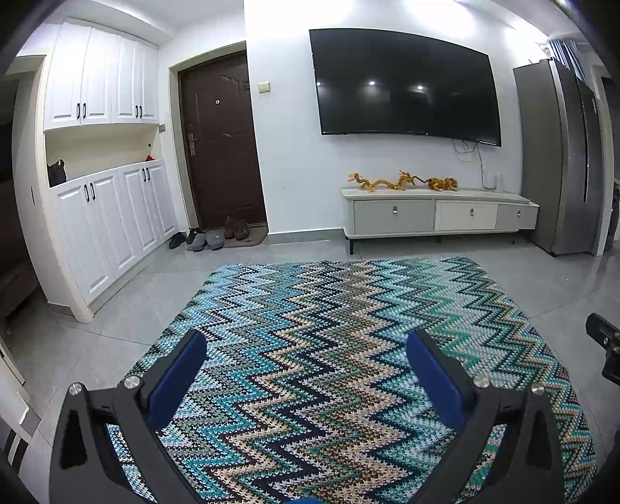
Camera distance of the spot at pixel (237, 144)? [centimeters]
The camera depth at the spot at pixel (237, 144) is 212 centimetres.
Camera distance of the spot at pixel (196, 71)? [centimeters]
The camera depth at the spot at pixel (196, 71) is 174 centimetres.
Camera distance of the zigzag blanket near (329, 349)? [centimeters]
The camera depth at the zigzag blanket near (329, 349) is 29 centimetres.
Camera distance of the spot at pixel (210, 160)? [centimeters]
The camera depth at the spot at pixel (210, 160) is 220 centimetres.
